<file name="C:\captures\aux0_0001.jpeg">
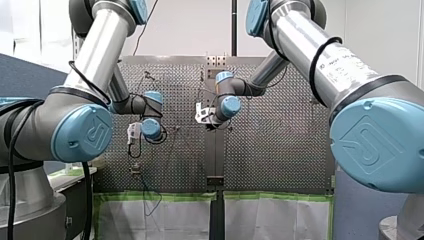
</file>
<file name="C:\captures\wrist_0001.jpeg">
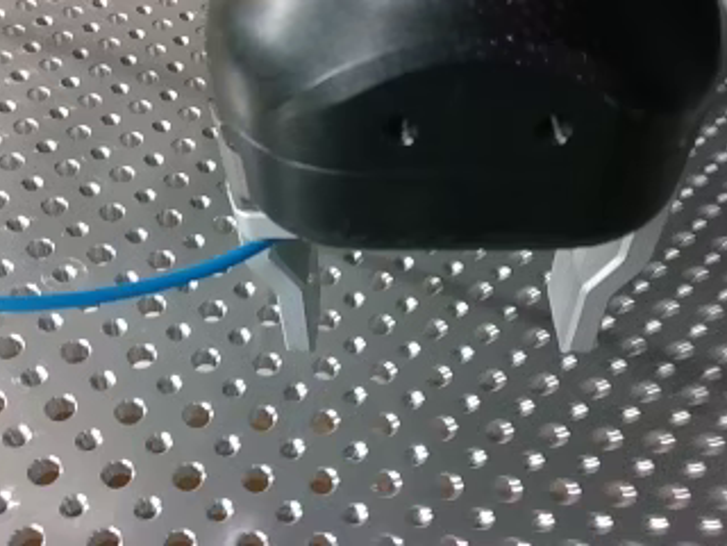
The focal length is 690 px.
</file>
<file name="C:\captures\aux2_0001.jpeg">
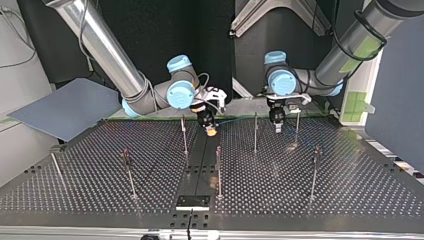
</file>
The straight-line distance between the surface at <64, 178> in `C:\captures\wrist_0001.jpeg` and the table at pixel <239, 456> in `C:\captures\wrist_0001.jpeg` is 13 centimeters.
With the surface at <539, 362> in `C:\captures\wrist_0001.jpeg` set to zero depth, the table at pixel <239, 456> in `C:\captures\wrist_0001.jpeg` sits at -4 centimeters.
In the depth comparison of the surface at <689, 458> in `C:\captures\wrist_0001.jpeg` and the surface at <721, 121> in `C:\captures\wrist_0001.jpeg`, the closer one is the surface at <689, 458> in `C:\captures\wrist_0001.jpeg`.
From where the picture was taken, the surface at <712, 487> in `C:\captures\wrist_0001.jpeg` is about 23 centimeters away.
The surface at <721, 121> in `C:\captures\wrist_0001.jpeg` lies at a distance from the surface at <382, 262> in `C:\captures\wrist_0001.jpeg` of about 23 centimeters.
